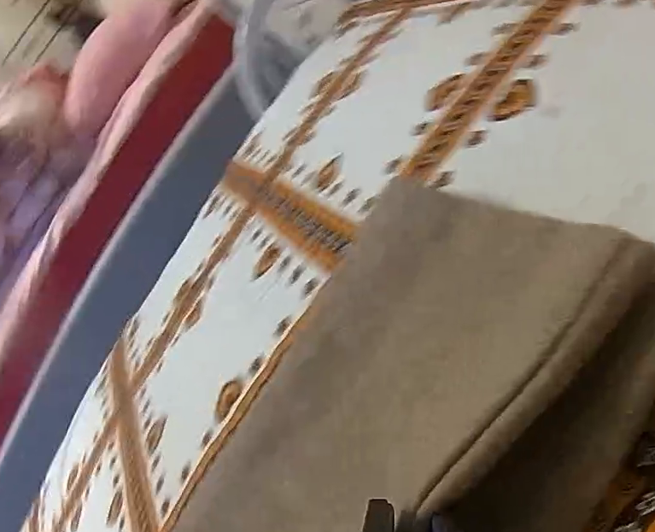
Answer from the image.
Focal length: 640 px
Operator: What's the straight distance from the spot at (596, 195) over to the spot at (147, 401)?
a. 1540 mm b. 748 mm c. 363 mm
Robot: c
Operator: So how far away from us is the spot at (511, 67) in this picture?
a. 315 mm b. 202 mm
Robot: a
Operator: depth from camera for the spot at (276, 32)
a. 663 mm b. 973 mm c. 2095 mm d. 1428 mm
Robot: a
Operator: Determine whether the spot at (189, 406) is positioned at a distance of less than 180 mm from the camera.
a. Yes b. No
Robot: b
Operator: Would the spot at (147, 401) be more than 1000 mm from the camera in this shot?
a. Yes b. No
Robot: b
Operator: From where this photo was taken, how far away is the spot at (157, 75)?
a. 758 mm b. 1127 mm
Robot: b
